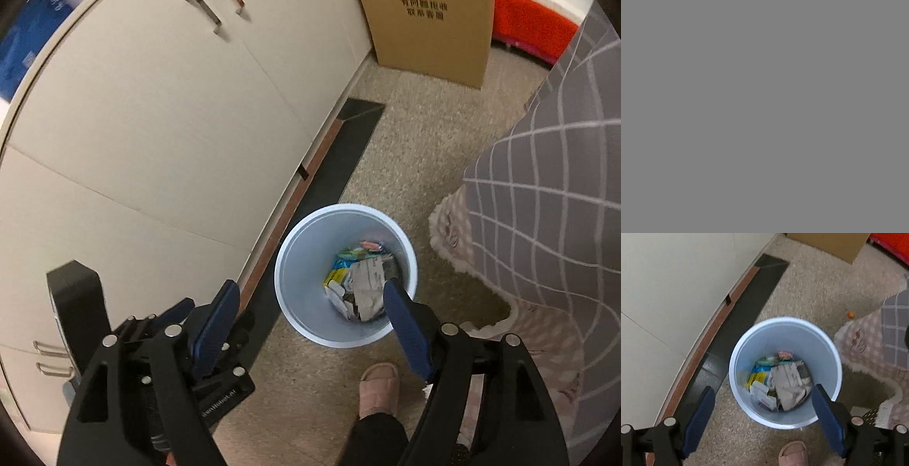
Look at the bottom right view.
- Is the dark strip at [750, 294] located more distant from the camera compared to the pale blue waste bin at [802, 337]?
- Yep.
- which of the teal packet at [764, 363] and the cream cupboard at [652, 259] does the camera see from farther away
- The teal packet, I'd say.
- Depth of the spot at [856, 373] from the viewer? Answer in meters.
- That's 0.614 meters.
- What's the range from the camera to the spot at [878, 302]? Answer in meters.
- Roughly 0.731 meters.
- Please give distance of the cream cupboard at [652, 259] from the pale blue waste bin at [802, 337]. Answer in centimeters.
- Roughly 39.0 centimeters in a straight line.
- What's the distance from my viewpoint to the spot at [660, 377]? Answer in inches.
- I'd say 16.3 inches.
